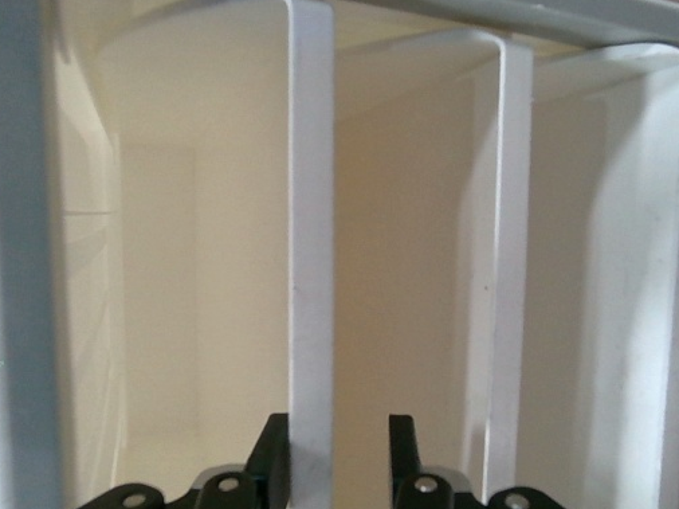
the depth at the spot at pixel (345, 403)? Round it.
approx. 26 centimeters
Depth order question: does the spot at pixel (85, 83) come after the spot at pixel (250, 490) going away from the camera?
yes
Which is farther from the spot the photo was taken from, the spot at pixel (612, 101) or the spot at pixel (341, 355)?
the spot at pixel (341, 355)
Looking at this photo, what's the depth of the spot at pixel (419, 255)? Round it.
approx. 21 centimeters
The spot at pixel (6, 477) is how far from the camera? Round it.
approx. 11 centimeters
